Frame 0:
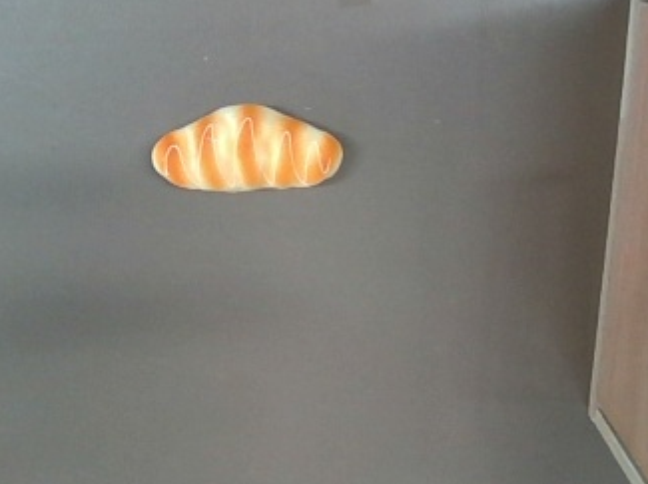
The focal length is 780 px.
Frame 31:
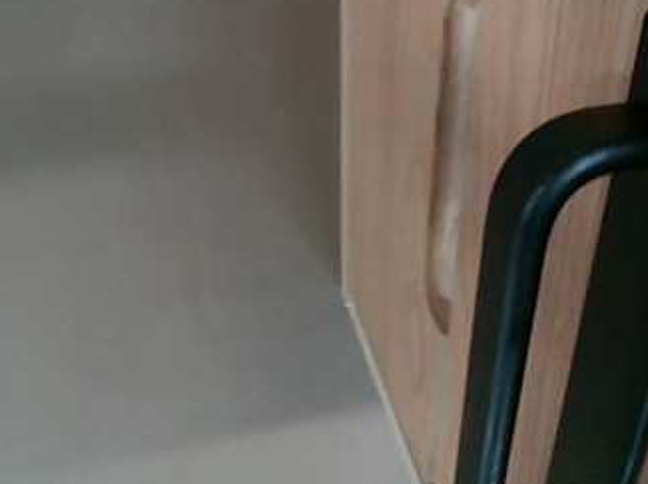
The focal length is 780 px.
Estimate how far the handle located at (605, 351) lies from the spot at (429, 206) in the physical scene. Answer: Approx. 13cm
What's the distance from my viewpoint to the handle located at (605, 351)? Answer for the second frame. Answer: Approx. 16cm
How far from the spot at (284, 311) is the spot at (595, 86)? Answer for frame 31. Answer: Approx. 33cm
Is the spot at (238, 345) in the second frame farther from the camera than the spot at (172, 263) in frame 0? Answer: Nope
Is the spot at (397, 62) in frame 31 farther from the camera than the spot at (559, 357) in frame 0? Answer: Nope
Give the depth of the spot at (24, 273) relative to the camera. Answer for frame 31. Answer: Approx. 43cm
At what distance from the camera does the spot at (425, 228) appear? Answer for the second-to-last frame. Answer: Approx. 59cm
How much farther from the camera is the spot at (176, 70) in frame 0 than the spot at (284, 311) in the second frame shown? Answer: 10cm
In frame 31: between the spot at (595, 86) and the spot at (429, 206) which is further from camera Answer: The spot at (429, 206)
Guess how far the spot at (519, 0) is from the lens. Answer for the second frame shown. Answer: Approx. 19cm
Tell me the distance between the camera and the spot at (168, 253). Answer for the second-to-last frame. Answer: Approx. 61cm
